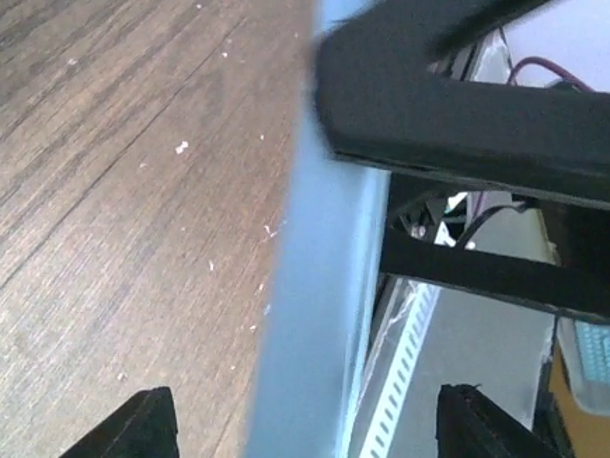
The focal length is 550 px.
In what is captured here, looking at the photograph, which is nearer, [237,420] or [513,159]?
[513,159]

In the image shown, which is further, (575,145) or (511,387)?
(511,387)

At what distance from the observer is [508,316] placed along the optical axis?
0.69 metres

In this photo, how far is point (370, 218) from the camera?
2.85 inches

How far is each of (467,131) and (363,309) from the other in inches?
1.07

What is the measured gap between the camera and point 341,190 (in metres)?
0.07

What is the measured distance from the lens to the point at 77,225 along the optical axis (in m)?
0.22

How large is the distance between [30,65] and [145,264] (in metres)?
0.09

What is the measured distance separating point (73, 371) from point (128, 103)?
114mm

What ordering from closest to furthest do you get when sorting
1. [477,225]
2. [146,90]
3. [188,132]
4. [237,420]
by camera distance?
[146,90] < [188,132] < [237,420] < [477,225]

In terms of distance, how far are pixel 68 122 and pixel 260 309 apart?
14.3 cm

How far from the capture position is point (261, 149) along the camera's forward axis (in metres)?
0.31

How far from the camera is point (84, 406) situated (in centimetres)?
21.8

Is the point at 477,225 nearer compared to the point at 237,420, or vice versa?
the point at 237,420

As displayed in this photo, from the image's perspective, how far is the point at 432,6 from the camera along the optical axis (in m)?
0.07

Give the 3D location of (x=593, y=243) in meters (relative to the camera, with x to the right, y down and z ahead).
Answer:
(0.074, 0.004, 0.141)

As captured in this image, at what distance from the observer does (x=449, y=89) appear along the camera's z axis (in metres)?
0.07

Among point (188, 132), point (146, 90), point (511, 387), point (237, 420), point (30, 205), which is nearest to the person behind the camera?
point (30, 205)

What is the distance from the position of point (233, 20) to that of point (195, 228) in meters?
0.12

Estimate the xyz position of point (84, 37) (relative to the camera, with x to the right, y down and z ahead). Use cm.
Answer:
(-9.0, -7.8, 22.2)

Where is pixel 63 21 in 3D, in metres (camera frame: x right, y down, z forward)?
(-0.096, -0.082, 0.215)

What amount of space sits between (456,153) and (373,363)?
0.36m

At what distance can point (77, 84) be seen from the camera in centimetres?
21.9
